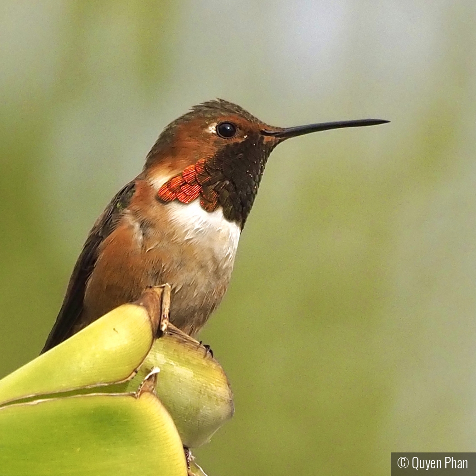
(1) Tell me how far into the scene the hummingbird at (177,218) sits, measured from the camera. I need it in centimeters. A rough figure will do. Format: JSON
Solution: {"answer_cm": 10}
